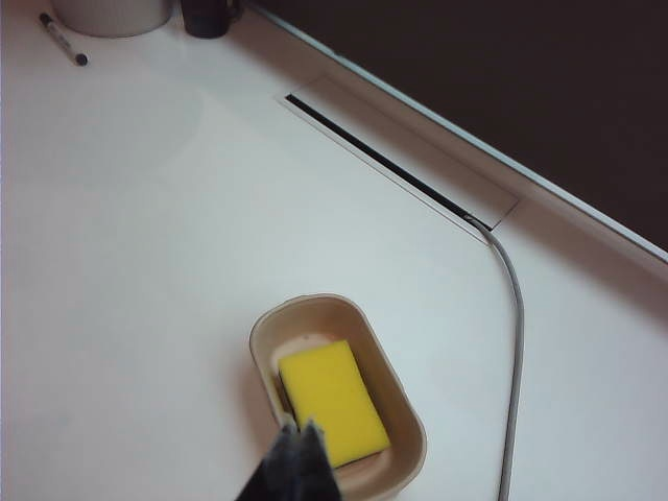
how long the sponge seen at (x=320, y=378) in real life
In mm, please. 102 mm
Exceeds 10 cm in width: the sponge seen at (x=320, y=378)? no
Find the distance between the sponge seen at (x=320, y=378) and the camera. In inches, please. 16.7 in
